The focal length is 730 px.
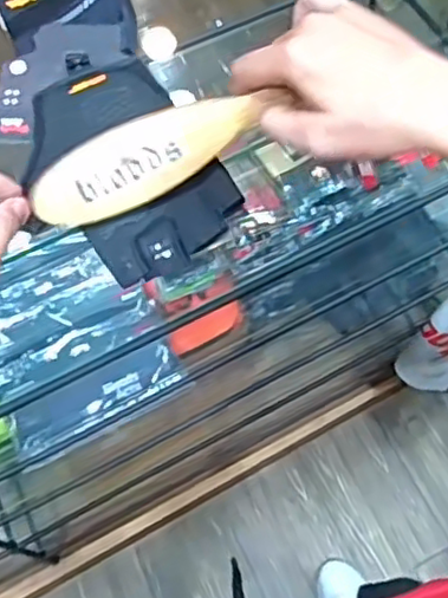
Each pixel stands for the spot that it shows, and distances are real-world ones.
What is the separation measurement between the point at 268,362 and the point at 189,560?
16.14 inches

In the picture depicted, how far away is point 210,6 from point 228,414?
44.22 inches

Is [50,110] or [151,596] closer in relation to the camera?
[50,110]

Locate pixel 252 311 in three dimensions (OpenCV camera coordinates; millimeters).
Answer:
(49, 19, 1251)

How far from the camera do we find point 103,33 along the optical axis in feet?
1.701

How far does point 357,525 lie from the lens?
1.526 m

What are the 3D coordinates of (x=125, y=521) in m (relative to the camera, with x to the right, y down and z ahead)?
(-0.190, 0.426, 1.498)

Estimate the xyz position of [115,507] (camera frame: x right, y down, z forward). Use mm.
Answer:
(-210, 397, 1489)

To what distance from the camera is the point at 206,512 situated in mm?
1536

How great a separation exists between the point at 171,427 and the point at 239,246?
1.968 feet

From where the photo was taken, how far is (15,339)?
110.2 cm

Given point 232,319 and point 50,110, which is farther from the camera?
point 232,319

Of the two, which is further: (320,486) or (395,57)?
(320,486)

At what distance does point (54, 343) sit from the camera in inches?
42.98

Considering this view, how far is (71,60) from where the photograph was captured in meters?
0.512

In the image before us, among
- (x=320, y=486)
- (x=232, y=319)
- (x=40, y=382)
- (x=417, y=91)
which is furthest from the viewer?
(x=320, y=486)

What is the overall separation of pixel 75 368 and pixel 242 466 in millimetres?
574

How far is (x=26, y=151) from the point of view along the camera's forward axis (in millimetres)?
497

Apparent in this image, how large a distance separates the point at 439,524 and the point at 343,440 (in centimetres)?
24.2

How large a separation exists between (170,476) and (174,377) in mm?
485

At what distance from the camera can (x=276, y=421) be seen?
155.5 centimetres

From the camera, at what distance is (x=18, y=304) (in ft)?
3.649

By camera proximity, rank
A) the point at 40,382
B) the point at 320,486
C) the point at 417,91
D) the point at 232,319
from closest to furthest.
the point at 417,91
the point at 40,382
the point at 232,319
the point at 320,486
